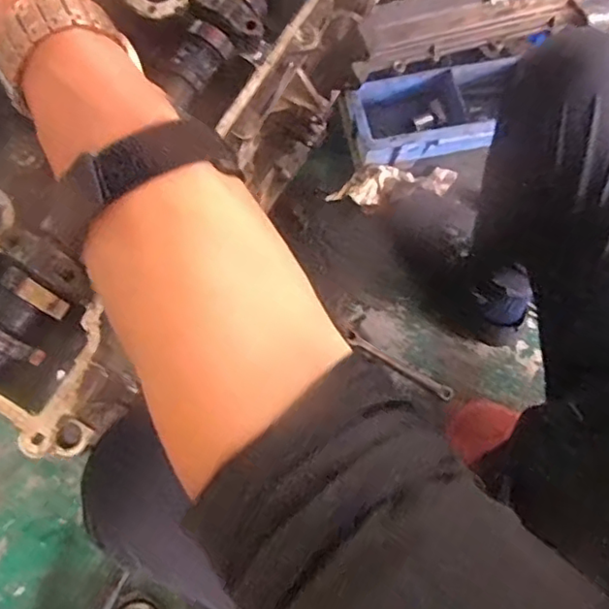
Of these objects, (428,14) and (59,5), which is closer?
(59,5)

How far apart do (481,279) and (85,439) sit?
657mm

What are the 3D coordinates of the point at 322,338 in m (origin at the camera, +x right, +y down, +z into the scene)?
(0.006, 0.011, 0.214)

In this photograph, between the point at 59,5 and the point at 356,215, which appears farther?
the point at 356,215

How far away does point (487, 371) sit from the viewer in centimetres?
84.7

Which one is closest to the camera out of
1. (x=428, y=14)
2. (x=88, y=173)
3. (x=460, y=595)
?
(x=88, y=173)

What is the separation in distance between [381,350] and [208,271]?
2.163ft

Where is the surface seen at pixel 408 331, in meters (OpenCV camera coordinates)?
(0.141, 0.031, 0.852)

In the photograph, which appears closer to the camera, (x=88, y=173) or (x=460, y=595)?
(x=88, y=173)

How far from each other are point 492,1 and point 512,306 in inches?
15.94

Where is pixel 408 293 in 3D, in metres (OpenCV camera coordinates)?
(0.144, -0.021, 0.863)

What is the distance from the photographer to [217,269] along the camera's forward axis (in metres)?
0.201

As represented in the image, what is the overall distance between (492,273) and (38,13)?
73.7cm

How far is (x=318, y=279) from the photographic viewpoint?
0.860 m

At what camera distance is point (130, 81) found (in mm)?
232

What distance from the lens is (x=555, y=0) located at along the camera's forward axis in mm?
780

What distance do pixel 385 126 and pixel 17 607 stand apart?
81.0 centimetres

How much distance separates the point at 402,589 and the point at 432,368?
0.963ft

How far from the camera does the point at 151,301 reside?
7.60 inches

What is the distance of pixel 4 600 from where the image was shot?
748 millimetres

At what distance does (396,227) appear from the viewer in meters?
0.868

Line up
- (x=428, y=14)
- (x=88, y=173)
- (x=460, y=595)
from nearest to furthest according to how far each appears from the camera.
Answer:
(x=88, y=173) → (x=428, y=14) → (x=460, y=595)

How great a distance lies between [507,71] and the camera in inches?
33.66
